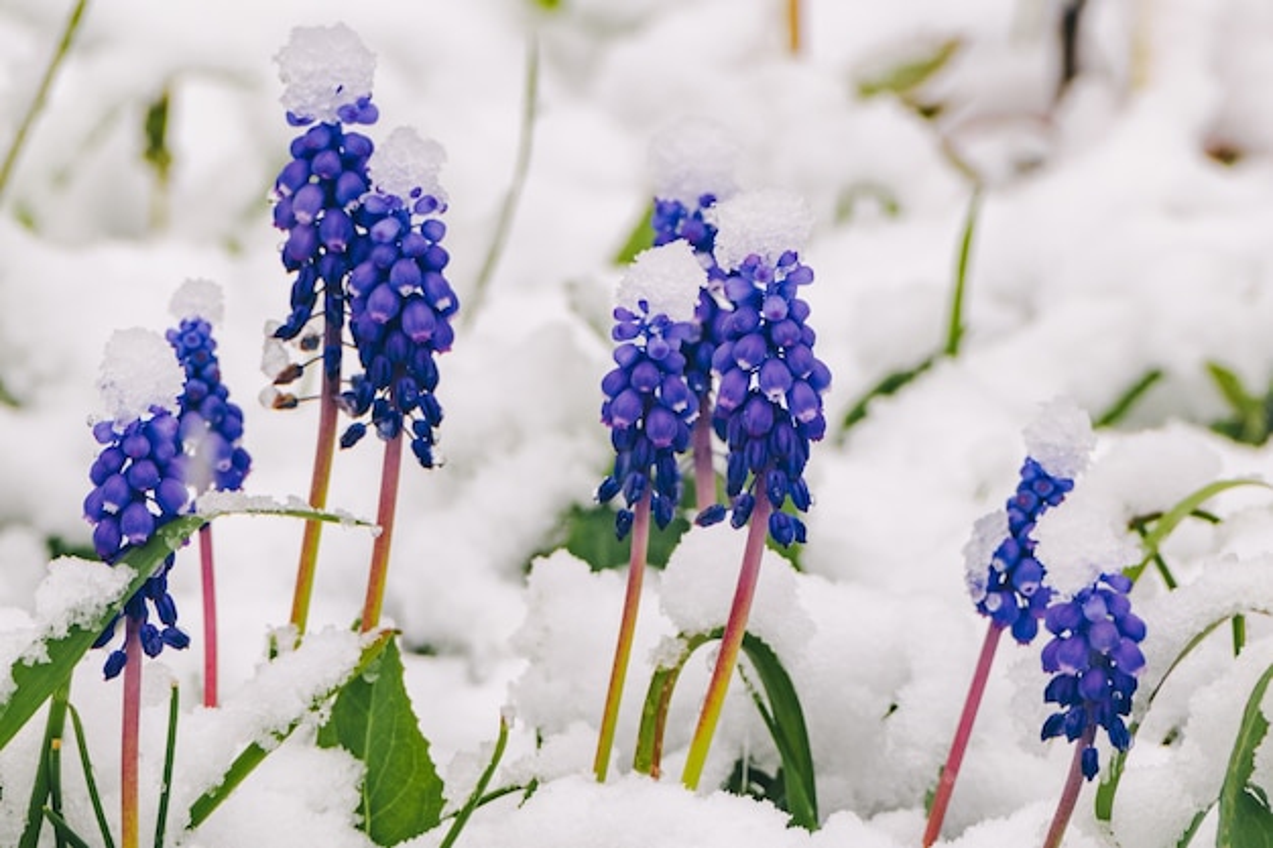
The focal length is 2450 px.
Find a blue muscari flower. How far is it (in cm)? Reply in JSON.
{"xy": [767, 393], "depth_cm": 40.2}
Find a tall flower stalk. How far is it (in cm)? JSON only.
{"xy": [322, 226], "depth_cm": 41.7}
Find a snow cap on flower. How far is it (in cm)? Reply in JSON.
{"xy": [324, 72], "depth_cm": 41.6}
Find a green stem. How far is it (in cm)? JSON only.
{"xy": [316, 489], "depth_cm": 44.5}
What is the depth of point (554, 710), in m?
0.48
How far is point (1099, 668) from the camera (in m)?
0.39
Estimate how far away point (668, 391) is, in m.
0.41
